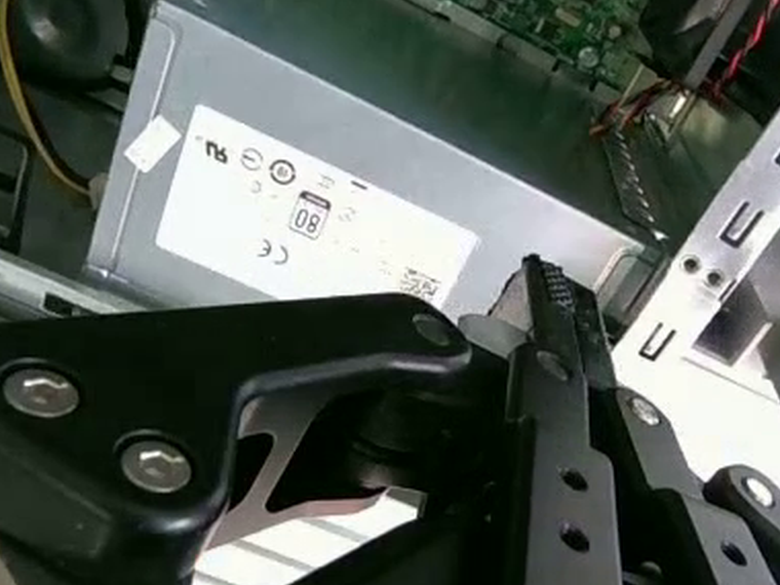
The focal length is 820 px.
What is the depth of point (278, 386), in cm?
9.4
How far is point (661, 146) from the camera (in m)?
0.30
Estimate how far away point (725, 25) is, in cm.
18.3
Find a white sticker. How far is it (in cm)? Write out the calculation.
Position in the image: (259, 214)
Edge pixels: (176, 174), (446, 298)
Size in pixels = √((446 - 176)² + (298 - 174)²) = 297 px
Actual size ≈ 7.7 cm
Distance = focal length · actual size / size in pixels = 820 · 7.7 / 297 = 21.3 cm
